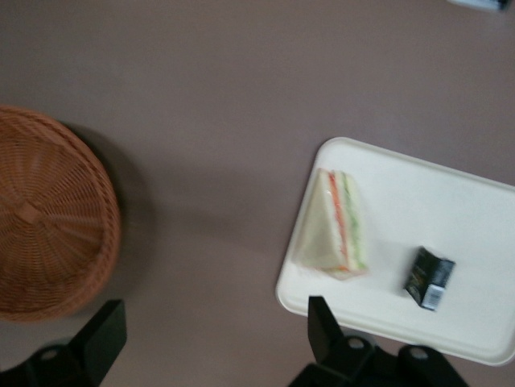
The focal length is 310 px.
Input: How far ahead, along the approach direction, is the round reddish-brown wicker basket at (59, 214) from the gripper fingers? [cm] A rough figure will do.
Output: 29 cm.
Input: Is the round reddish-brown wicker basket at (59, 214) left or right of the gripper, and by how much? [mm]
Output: Left 274 mm.
